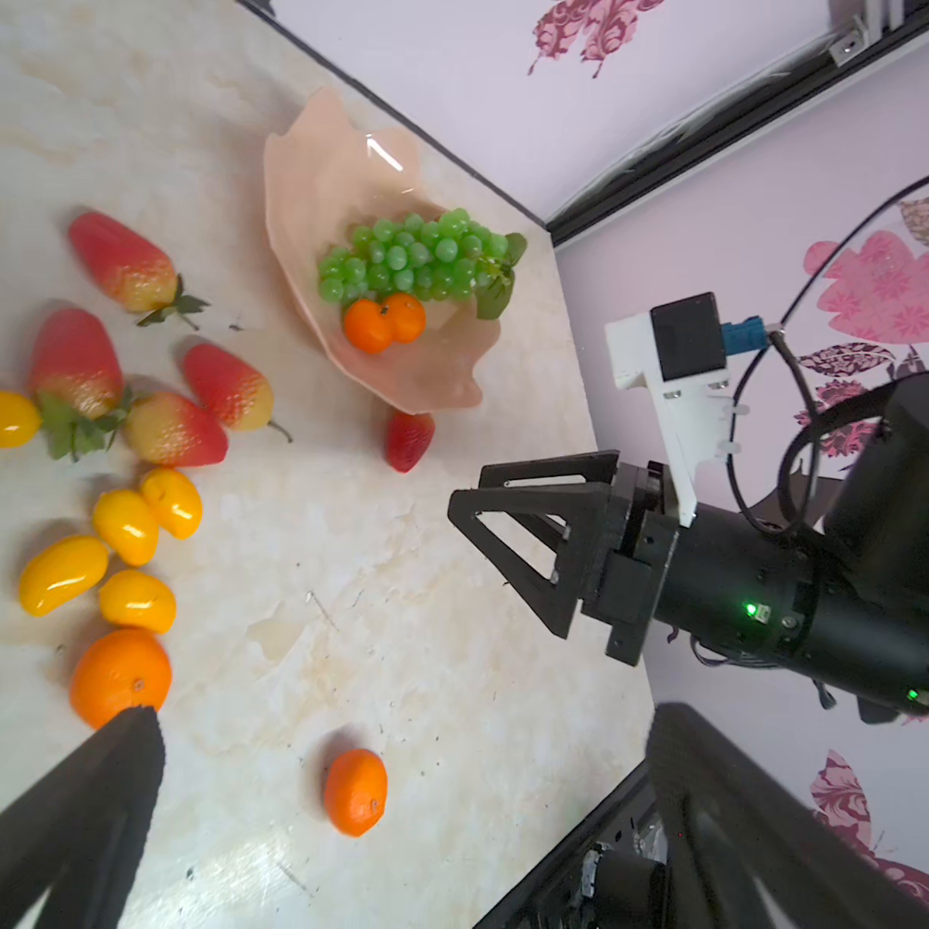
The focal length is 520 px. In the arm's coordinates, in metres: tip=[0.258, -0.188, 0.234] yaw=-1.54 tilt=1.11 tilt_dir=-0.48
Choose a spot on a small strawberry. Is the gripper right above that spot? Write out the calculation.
Small strawberry: pixel (173, 433)
Going straight down, the gripper lands at: (63, 716)
Offset right in the image ≈ 0.015 m
Offset up in the image ≈ 0.129 m
Image right, in the arm's axes = (cos(yaw), sin(yaw)) = (cos(-1.54), sin(-1.54)) = (0.031, -1.000)
Image up, in the arm's axes = (-sin(yaw), cos(yaw)) = (1.000, 0.031)
Move = offset right × image right + offset up × image up = 0.015 × (0.031, -1.000) + 0.129 × (1.000, 0.031) = (0.129, -0.011) m
Target = tip + move = (0.258, -0.188) + (0.129, -0.011) = (0.387, -0.199) m
Length of the move = √(0.129² + (-0.011)²) = 0.129 m
Lined up (within 0.02 m)? 0.129 ≥ 0.02, so no
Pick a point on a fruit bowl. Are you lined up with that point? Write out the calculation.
Fruit bowl: pixel (343, 179)
Going straight down, the gripper lands at: (63, 716)
Offset right in the image ≈ 0.114 m
Offset up in the image ≈ 0.384 m
Image right, in the arm's axes = (cos(yaw), sin(yaw)) = (cos(-1.54), sin(-1.54)) = (0.031, -1.000)
Image up, in the arm's axes = (-sin(yaw), cos(yaw)) = (1.000, 0.031)
Move = offset right × image right + offset up × image up = 0.114 × (0.031, -1.000) + 0.384 × (1.000, 0.031) = (0.388, -0.102) m
Target = tip + move = (0.258, -0.188) + (0.388, -0.102) = (0.646, -0.290) m
Length of the move = √(0.388² + (-0.102)²) = 0.401 m
Lined up (within 0.02 m)? 0.401 ≥ 0.02, so no
